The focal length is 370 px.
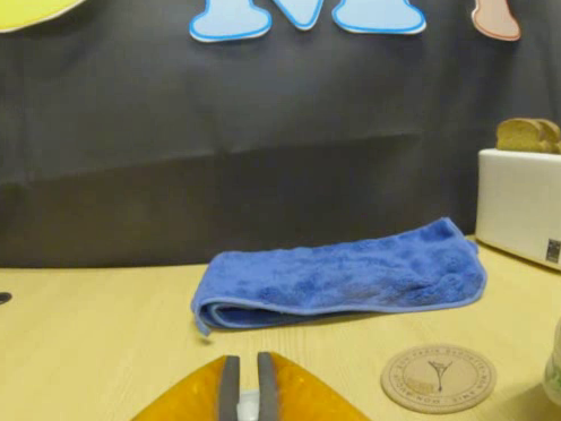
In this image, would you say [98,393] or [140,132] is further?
[140,132]

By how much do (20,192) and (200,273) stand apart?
356 millimetres

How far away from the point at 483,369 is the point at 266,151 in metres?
0.44

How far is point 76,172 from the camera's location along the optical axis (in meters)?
0.51

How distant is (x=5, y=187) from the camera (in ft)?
1.62

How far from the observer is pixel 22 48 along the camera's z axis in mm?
438

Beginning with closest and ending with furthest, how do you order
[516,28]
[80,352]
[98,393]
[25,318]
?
[98,393] → [80,352] → [25,318] → [516,28]

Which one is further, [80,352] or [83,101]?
[83,101]

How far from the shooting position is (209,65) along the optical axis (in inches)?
19.80

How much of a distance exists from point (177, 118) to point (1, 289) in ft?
1.49

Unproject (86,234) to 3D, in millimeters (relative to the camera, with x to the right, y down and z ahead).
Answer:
(-327, 50, 543)

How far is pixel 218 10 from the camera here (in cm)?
48.3

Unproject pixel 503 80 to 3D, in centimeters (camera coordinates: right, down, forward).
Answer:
(40.7, -25.3, 51.1)

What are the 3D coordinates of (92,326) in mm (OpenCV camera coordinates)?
(-223, 162, 369)

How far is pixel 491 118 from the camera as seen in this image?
0.53 m

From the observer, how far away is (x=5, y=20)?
0.40 m

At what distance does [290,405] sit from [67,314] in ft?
1.38

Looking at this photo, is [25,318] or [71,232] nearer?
[25,318]

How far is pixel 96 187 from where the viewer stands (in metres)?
0.52

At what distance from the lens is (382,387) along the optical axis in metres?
0.24

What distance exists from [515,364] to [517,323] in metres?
0.07

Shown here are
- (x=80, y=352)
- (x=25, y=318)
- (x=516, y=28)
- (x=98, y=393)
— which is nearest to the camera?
(x=98, y=393)

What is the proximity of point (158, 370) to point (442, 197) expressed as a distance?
514mm
